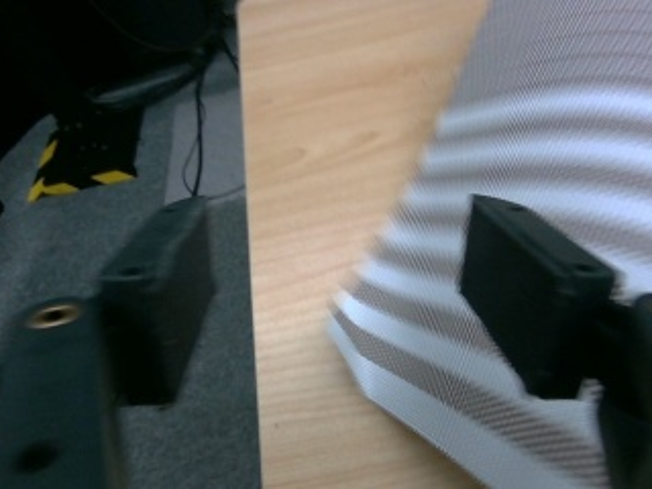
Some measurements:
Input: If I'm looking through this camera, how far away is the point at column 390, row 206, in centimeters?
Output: 27.3cm
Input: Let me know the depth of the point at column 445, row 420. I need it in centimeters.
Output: 19.0cm
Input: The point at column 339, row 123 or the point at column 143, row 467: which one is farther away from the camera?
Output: the point at column 143, row 467
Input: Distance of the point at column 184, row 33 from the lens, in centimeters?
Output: 127.9cm
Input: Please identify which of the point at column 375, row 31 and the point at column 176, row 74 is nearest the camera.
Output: the point at column 375, row 31
